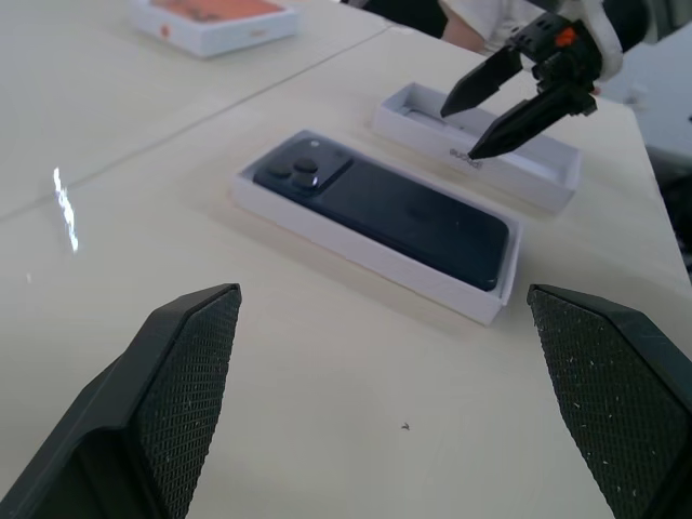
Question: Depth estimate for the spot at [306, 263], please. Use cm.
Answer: 24.5 centimeters

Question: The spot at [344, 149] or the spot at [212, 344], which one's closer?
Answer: the spot at [212, 344]

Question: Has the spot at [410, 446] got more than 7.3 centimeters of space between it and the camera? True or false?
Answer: true

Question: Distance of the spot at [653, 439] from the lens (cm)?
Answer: 6.2 centimeters

